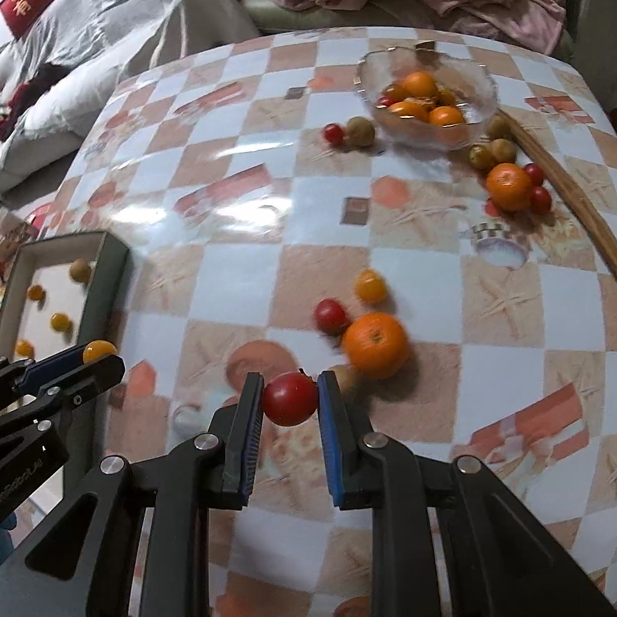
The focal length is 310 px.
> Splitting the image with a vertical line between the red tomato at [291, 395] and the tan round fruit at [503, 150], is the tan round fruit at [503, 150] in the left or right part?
Right
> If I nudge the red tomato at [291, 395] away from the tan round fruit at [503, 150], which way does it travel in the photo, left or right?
Left
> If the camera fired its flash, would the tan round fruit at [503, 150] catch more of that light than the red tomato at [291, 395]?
No
